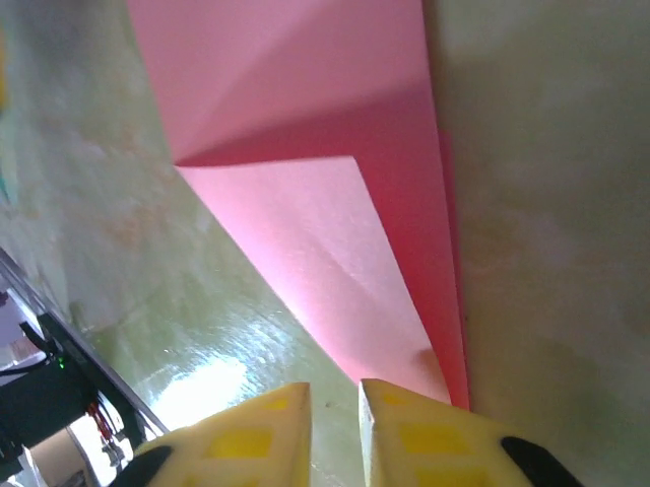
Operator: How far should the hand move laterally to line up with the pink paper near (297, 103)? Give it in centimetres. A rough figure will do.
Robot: Left: 1 centimetre
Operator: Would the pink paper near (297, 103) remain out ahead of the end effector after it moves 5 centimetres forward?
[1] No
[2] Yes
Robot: [1] No
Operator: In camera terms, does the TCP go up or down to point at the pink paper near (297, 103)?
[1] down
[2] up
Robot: [2] up
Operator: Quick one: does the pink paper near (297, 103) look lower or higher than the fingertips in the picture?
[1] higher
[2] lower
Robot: [1] higher
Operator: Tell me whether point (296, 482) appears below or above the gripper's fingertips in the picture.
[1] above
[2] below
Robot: [2] below
